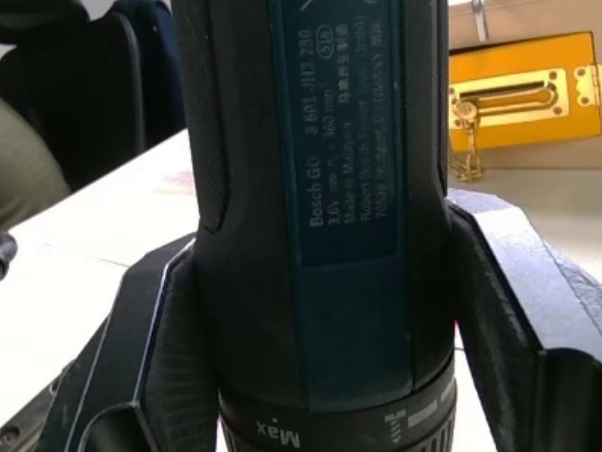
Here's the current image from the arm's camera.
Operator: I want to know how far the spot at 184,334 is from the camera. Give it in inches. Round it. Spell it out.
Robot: three inches
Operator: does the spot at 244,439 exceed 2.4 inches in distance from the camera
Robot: yes
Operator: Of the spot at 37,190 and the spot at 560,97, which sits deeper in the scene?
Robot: the spot at 37,190
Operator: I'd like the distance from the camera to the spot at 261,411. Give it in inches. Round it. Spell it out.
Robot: three inches
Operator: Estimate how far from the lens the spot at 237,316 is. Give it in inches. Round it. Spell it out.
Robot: three inches
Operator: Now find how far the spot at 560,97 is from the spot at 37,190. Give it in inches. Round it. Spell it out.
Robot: thirty inches
